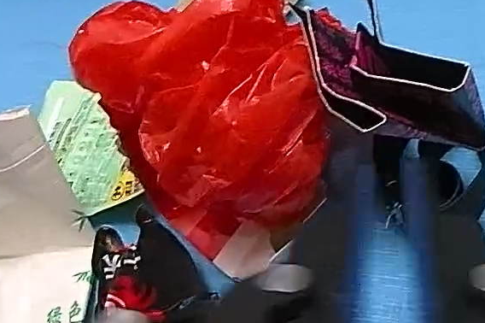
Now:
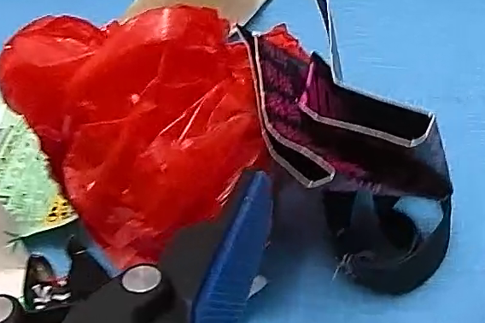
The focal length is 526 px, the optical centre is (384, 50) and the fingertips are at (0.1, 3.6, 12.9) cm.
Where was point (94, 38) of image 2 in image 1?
[161, 19]
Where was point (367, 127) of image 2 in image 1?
[410, 80]
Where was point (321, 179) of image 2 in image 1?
[373, 126]
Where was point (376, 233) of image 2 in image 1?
[422, 181]
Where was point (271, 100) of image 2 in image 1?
[324, 64]
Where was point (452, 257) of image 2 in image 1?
out of view
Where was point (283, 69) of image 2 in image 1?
[331, 40]
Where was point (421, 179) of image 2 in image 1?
[460, 129]
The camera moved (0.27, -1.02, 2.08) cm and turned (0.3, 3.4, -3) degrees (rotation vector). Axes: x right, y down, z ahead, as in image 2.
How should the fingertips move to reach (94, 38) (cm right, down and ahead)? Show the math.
In image 1: (161, 19)
Lens distortion: too large to triangulate
Estimated depth ≈ 13.7 cm
Right of the camera ≈ -8.5 cm
Down from the camera ≈ -0.4 cm
Offset = (right, down, depth) - fingertips = (-8.5, -0.4, 13.7) - (0.1, 3.6, 12.9) = (-8.6, -4.0, 0.8) cm
Would the fingertips close on that exact spot? no
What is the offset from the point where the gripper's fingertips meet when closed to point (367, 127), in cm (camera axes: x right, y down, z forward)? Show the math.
In image 1: (410, 80)
Lens distortion: small
Corrected for the turn = (410, 80) rotated by (-0.3, -3.4, 3) degrees = (377, 83)
Shift in y = 83 - 127 = -44 px
Pixels from centre = 83 - 50 = 33 px
Depth = (focal length · move down - pixels from centre · move ahead) / shift = (526 · (-1.02) - 33 · 2.08) / (-44) = (-536.52 - 68.64) / (-44) = -605.16 / (-44) = 13.8 cm
Right of the camera = (x - centre x) · depth / focal length = (367 - 384) · 13.8 / 526 = -0.4 cm
Down from the camera = (y - centre y) · depth / focal length = (127 - 50) · 13.8 / 526 = 2.0 cm
Offset = (right, down, depth) - fingertips = (-0.4, 2.0, 13.8) - (0.1, 3.6, 12.9) = (-0.5, -1.6, 0.9) cm
Would the fingertips close on that exact spot? maybe
